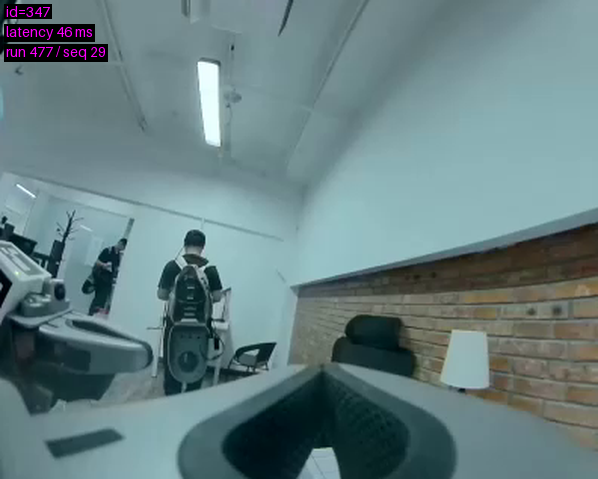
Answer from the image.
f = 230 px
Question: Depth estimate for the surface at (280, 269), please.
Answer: 3.46 m

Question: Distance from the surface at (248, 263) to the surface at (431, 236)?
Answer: 2.85 m

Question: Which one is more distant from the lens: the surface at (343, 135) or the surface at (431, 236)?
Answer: the surface at (343, 135)

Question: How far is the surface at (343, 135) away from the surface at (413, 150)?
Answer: 1.56 m

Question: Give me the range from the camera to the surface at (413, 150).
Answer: 1.13 m

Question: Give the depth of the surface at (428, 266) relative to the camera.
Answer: 1.01 m

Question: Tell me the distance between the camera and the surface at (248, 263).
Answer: 3.37 m

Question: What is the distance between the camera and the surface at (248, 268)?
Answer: 3.35 m

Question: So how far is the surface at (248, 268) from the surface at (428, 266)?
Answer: 2.74 m

